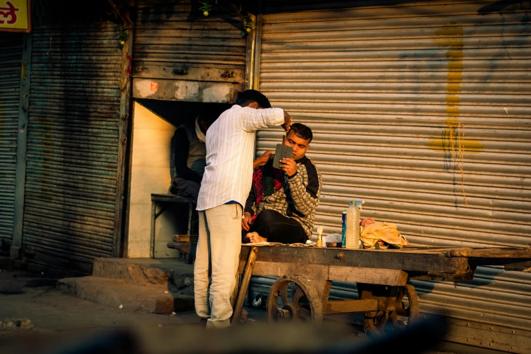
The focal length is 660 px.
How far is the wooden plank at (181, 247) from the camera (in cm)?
594.9
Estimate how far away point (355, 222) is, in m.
5.20
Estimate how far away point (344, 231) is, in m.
5.23
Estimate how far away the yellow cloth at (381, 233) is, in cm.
519.5
